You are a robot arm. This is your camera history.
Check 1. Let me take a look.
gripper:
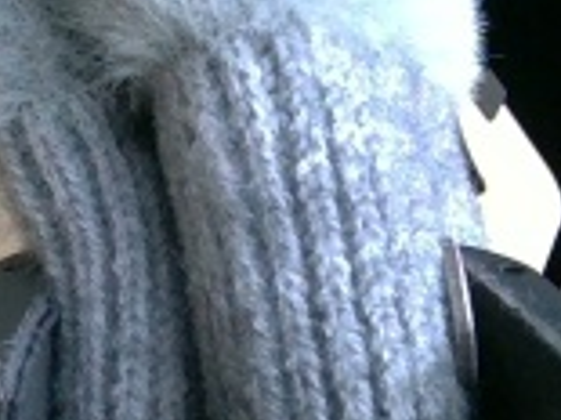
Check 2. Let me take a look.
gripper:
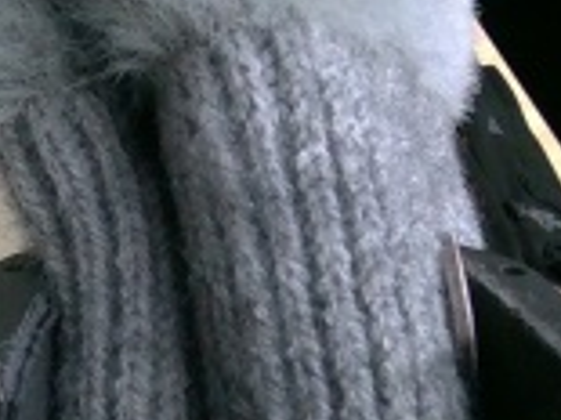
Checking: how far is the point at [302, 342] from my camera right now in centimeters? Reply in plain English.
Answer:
It's roughly 7.6 cm from the lens.
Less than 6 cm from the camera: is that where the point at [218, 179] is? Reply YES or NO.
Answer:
NO
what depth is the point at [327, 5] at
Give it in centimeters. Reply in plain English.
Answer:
Roughly 8.1 cm from the viewpoint.
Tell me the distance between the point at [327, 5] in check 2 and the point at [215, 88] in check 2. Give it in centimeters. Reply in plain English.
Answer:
Around 1.4 cm, point to point.
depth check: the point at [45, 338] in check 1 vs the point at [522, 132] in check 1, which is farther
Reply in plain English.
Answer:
I'd go with the point at [522, 132] in check 1.
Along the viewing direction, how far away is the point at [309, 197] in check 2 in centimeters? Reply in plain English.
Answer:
The point at [309, 197] in check 2 sits about 7.8 cm away.
